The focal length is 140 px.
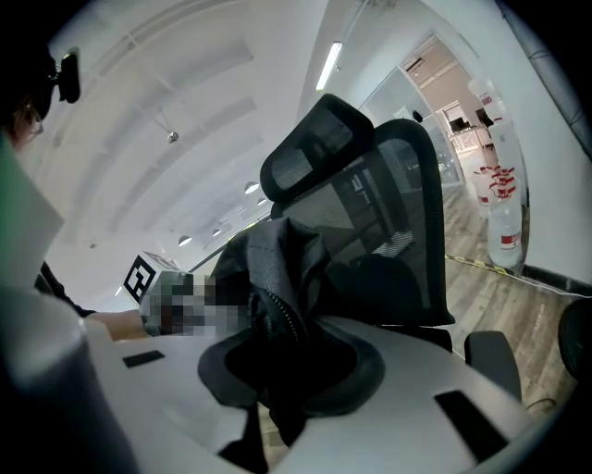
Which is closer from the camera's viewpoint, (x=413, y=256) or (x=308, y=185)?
(x=413, y=256)

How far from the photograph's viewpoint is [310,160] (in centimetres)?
35.4

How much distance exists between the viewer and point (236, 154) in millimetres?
3440

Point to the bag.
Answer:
(277, 268)

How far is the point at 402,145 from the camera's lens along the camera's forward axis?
21.6cm

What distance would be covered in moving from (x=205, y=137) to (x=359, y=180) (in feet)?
12.511

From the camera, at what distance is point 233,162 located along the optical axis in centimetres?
363.3

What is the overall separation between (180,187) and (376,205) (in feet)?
15.536

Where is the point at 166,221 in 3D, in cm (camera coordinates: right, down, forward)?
(-435.1, -55.0, 367.7)

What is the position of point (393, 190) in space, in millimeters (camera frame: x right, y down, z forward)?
(215, -106, 266)

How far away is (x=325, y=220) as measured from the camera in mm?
420

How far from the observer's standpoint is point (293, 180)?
1.344 feet

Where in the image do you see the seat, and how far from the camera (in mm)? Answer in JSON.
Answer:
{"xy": [398, 278], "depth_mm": 309}

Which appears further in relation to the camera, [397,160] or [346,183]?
[346,183]

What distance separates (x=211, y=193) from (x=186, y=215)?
47.36 inches

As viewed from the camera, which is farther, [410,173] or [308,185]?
[308,185]

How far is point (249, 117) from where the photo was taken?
2627 mm

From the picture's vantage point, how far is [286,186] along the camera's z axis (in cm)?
43.1

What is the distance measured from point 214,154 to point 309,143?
400.5 cm
